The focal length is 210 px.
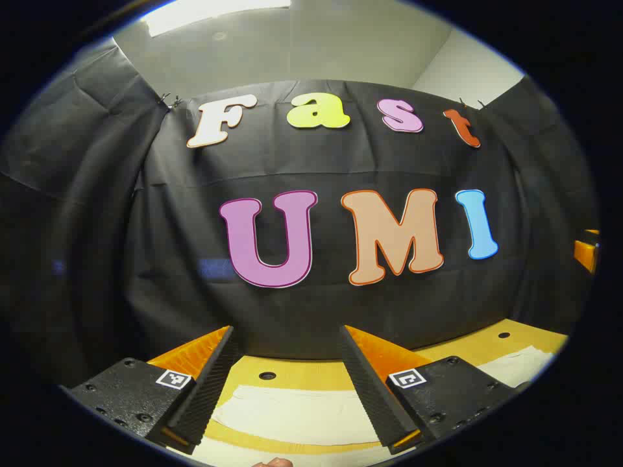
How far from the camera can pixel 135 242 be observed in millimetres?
548

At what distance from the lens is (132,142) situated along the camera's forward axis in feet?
1.804

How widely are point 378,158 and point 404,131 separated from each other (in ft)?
0.756

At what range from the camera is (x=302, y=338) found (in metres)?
0.579

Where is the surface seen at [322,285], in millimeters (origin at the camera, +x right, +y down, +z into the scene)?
(33, 169, 585)

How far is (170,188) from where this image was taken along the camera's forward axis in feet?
1.977

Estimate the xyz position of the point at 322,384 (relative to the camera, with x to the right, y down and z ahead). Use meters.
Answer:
(0.046, 0.467, 0.424)

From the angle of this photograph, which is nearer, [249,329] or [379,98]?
[249,329]

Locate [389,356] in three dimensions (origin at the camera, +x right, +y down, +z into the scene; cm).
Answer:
(4.7, 7.8, 9.3)

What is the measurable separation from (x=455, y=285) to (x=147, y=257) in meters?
1.072

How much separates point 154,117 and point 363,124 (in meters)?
0.992

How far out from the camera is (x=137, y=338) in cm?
48.3

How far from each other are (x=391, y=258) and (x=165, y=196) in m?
0.792

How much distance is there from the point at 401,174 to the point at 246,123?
60.6 cm

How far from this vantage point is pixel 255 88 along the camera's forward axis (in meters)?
0.740

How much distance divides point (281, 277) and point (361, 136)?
0.617 metres

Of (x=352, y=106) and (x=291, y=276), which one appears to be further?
(x=352, y=106)

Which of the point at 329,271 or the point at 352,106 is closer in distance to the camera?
the point at 329,271

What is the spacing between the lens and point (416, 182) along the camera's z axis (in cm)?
63.2

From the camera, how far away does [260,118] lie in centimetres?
67.7

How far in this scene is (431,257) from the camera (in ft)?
1.917
